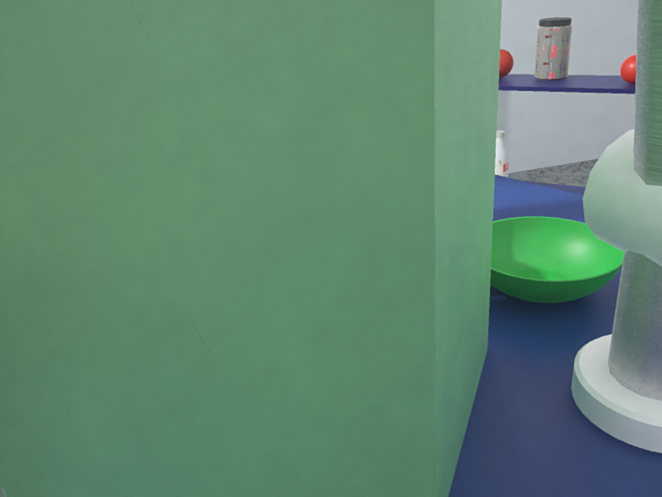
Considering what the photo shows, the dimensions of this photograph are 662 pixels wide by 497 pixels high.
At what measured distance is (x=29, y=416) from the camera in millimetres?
218

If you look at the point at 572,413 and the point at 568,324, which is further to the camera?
the point at 568,324

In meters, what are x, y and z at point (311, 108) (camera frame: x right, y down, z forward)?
(-0.008, -0.056, 0.236)

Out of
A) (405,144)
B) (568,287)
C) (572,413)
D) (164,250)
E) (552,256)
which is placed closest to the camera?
(164,250)

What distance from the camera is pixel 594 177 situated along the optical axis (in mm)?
492

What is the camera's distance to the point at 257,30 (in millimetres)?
214

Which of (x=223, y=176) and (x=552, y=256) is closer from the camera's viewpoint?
(x=223, y=176)

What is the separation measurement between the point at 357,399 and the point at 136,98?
185 millimetres

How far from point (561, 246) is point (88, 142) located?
72.9 cm

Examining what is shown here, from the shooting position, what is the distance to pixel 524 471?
0.493 meters

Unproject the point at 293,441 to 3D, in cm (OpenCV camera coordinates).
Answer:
(-1.9, 9.5, 29.2)

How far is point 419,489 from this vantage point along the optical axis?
36.0 cm

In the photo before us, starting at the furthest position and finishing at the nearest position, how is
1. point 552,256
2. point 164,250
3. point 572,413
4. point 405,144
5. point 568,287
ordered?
1. point 552,256
2. point 568,287
3. point 572,413
4. point 405,144
5. point 164,250

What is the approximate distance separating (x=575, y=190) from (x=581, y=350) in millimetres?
1204

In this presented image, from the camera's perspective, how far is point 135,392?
0.237 meters

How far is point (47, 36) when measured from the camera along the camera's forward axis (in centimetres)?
18.1

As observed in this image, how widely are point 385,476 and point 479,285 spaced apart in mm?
243

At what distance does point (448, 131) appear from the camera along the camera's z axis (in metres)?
0.342

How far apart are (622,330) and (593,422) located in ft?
0.290

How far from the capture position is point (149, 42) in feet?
0.644

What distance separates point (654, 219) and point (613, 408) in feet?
0.566

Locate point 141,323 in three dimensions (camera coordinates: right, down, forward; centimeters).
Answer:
(-7.4, 2.9, 22.8)

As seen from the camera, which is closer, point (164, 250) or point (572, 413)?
point (164, 250)
